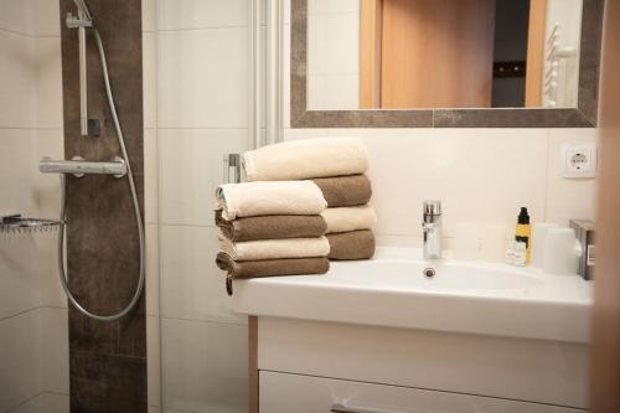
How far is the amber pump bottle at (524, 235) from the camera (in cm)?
132.4
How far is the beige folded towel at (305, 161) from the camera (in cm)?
133.6
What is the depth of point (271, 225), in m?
1.14
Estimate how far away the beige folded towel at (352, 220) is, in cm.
135.4
